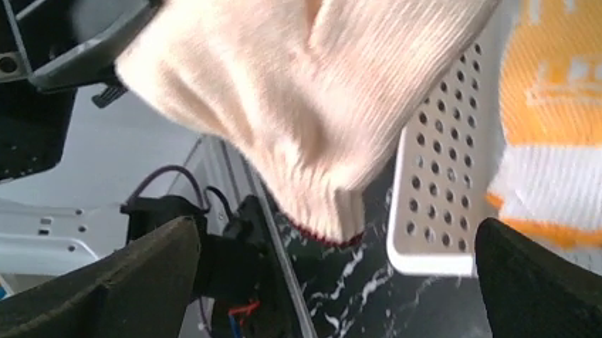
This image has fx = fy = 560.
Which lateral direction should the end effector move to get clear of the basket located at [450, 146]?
Left.
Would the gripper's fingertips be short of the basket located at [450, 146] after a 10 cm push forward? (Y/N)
Y.
